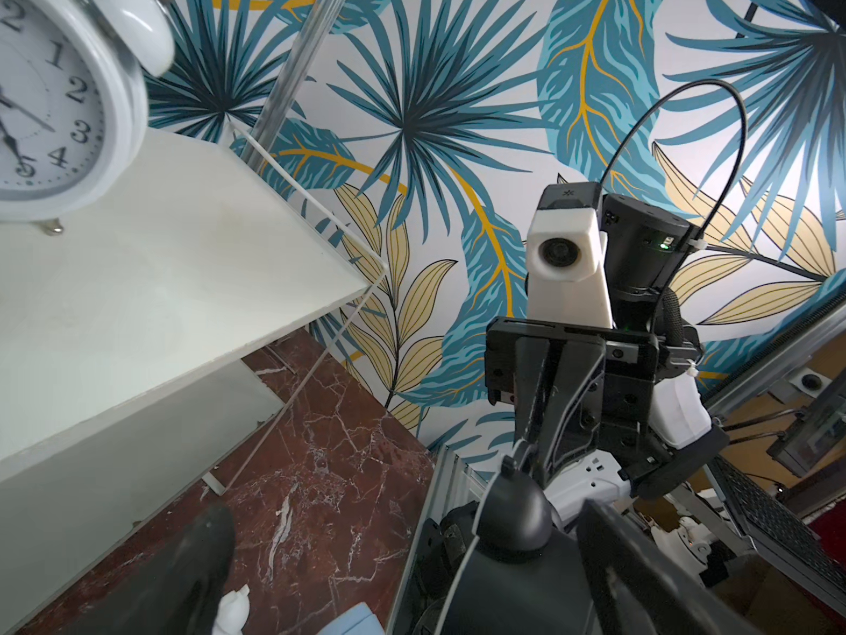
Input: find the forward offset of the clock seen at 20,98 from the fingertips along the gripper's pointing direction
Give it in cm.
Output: 8.4cm
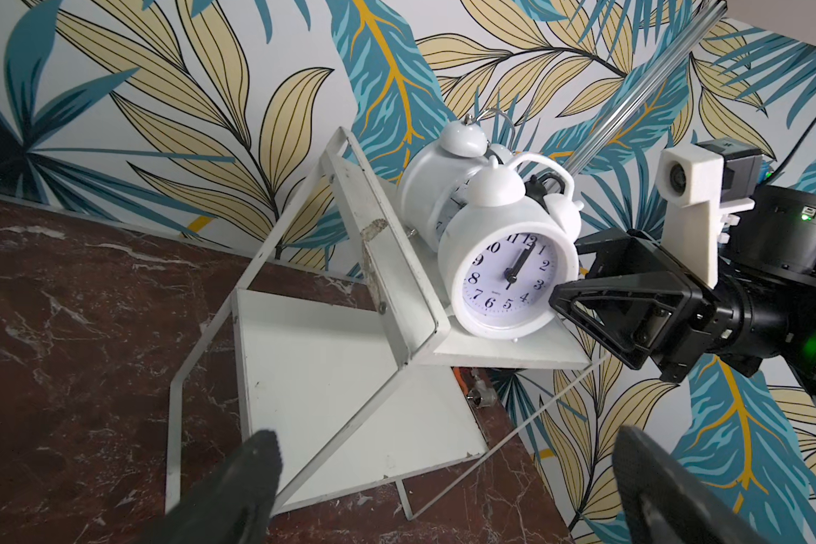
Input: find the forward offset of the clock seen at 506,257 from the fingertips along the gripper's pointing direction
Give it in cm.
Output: 15.2cm
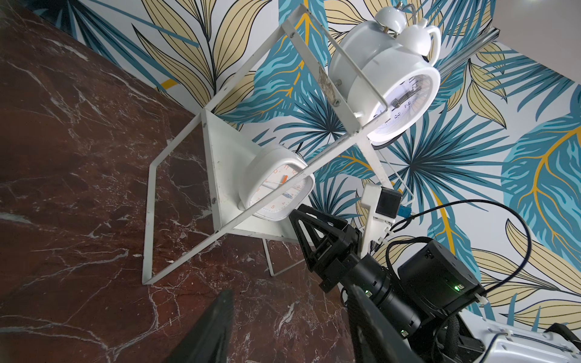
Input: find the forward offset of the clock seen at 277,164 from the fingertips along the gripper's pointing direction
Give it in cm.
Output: 16.1cm
